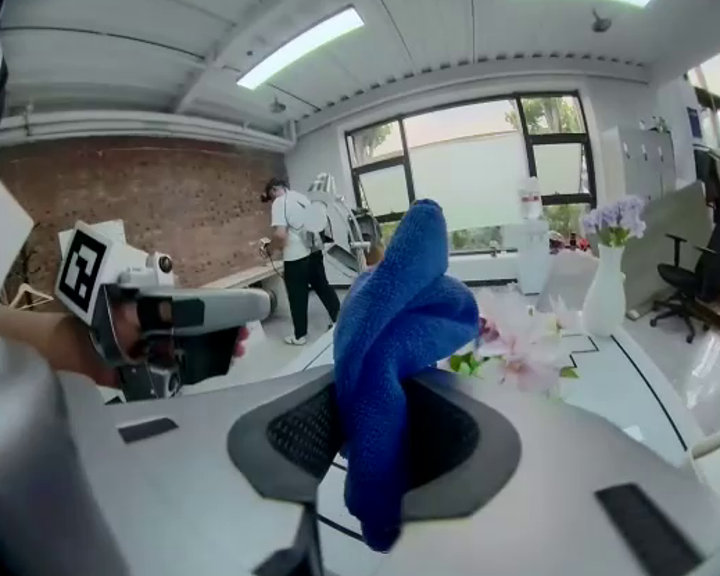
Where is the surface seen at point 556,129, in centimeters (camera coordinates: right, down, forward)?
(255.8, -204.2, 157.8)

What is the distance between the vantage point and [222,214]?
246.9cm

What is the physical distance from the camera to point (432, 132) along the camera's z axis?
2.413 metres

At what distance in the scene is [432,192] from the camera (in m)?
2.753

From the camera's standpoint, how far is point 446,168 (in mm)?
2534

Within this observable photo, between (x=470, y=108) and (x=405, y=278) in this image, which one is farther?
(x=470, y=108)

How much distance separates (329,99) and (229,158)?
1.649m

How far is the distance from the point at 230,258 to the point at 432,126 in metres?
3.386

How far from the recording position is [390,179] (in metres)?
2.935

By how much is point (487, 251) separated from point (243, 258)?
352.0 cm

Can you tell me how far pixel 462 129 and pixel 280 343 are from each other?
3620mm

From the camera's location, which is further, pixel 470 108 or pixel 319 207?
pixel 470 108

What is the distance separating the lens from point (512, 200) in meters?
2.274

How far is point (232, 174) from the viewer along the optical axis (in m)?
2.492

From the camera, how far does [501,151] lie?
2.094 m

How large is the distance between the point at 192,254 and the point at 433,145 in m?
3.496

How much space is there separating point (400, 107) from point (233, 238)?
9.648ft

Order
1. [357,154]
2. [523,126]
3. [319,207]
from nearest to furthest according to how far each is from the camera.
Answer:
[319,207], [523,126], [357,154]

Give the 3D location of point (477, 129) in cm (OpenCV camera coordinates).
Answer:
(158.1, -215.1, 211.6)

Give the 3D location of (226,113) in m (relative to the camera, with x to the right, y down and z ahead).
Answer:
(-1.887, -2.290, 2.053)

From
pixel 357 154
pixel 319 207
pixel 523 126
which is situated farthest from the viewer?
pixel 357 154

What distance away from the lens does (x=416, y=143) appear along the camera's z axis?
8.436 ft

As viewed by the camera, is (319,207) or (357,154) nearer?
(319,207)
